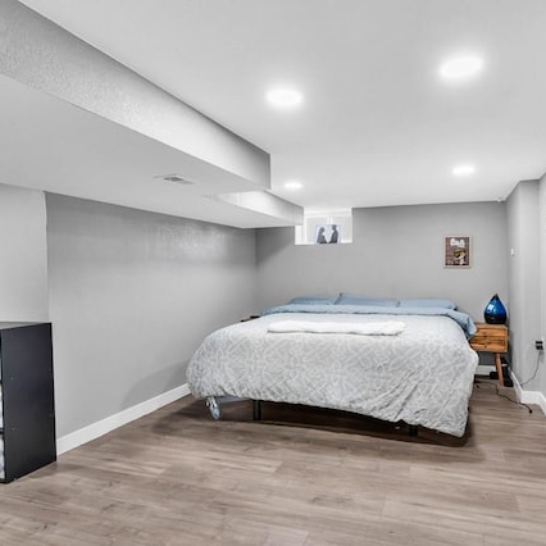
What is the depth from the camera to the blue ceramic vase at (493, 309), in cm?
479.3
